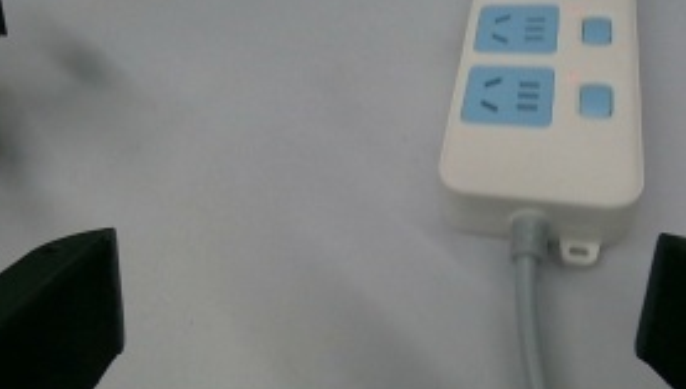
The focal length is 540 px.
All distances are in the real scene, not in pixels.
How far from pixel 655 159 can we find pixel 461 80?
3.31 inches

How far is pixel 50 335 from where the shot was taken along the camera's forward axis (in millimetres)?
71

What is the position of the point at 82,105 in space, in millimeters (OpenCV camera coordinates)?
(-159, -54, 323)

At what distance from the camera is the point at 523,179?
0.191 metres

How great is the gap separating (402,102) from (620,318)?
136 millimetres

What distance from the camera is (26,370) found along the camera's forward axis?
66 mm

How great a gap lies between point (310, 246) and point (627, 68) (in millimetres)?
144

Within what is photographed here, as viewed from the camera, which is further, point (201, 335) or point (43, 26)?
point (43, 26)

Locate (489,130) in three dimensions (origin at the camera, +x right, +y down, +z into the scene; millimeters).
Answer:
(55, -24, 206)

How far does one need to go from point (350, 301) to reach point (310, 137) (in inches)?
3.60

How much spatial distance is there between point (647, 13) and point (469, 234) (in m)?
0.159

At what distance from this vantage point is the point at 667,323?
3.48 inches

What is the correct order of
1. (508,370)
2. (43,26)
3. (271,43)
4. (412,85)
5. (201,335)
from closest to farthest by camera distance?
(508,370) < (201,335) < (412,85) < (271,43) < (43,26)

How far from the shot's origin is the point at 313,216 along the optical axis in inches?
9.34

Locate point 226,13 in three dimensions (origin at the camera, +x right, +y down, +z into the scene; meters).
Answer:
(-0.075, -0.117, 0.347)

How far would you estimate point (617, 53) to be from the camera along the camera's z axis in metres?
0.218

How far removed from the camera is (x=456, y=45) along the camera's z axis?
282mm

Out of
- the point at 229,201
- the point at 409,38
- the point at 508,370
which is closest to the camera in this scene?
the point at 508,370

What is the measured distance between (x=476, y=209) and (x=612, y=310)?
0.188 ft

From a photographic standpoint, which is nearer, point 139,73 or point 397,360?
point 397,360

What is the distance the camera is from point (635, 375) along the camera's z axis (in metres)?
0.173

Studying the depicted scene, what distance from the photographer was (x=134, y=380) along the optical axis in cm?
20.8

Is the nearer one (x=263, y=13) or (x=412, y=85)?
(x=412, y=85)
